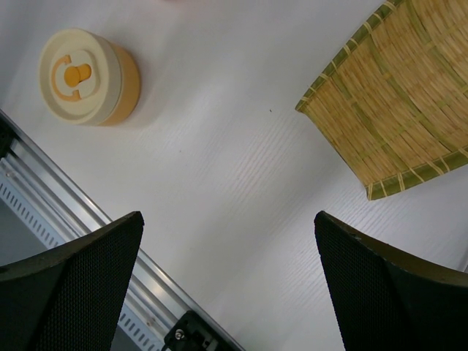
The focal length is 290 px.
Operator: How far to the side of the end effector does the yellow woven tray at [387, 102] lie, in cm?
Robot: 16.1 cm to the right, approximately.
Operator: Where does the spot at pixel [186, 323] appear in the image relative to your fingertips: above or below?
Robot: In the image, the spot at pixel [186, 323] is below the fingertips.
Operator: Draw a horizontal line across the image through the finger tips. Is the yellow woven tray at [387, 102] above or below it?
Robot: The yellow woven tray at [387, 102] appears above the finger tips in the image.
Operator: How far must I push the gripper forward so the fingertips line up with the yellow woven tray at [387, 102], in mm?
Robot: Estimated 163 mm.
